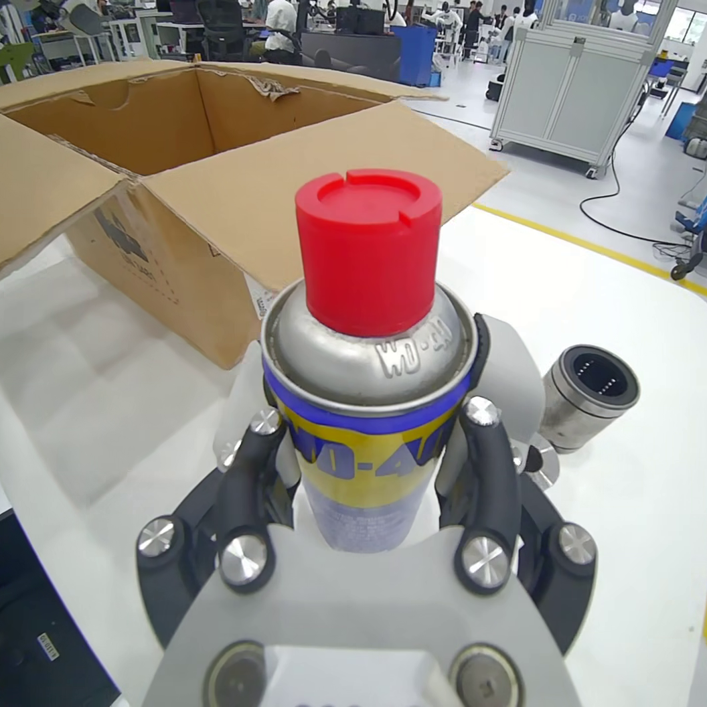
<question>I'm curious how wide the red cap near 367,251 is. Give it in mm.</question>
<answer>30 mm</answer>
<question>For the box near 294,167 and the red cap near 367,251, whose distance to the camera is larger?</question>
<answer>the box</answer>
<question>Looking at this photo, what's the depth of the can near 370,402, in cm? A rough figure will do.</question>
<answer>8 cm</answer>
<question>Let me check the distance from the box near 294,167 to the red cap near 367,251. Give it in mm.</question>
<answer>151 mm</answer>
